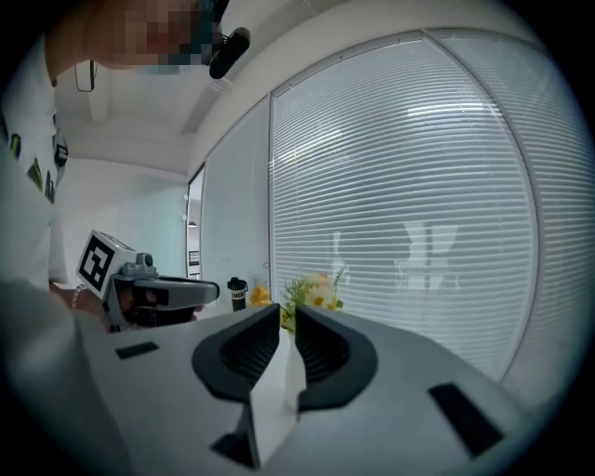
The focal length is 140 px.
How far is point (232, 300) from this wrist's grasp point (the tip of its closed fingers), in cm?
71.2

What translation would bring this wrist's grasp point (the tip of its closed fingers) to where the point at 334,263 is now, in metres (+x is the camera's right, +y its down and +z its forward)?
(0.148, 0.052, 0.401)

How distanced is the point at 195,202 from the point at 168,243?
2.512ft

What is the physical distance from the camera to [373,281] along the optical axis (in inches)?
16.59

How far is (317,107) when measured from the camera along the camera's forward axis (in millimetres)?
560

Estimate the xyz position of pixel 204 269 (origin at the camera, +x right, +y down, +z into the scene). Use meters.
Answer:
(-0.899, 0.333, 1.229)

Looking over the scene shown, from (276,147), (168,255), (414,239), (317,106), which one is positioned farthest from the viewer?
(168,255)

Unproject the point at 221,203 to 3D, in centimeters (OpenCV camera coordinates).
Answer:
(-60.0, -26.1, 104.4)

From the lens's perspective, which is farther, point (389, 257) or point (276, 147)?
point (276, 147)

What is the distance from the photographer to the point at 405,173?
36.2cm

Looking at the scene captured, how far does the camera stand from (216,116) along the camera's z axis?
1405mm

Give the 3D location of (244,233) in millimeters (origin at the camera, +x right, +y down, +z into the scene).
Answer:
(-322, -10, 839)

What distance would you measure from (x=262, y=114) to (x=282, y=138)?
1.245ft

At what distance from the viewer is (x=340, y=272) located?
1.612 ft

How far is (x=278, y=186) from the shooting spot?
0.688m

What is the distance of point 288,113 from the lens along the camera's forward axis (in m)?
0.670

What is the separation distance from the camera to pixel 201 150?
1.581m

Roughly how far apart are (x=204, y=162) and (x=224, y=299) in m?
1.541

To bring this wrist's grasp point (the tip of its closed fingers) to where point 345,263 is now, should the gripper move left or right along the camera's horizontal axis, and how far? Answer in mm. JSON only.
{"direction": "right", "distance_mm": 183}

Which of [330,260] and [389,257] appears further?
[330,260]

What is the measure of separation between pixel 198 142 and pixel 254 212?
7.049ft

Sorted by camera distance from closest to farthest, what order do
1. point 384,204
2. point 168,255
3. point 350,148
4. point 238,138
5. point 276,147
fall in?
point 384,204
point 350,148
point 276,147
point 238,138
point 168,255

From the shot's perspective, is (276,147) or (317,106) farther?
(276,147)

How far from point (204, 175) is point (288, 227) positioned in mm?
1384

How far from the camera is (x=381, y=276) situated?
1.331 ft

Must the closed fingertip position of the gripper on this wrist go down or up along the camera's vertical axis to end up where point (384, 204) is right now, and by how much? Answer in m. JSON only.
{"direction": "up", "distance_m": 0.152}

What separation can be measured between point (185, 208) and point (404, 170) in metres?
2.587
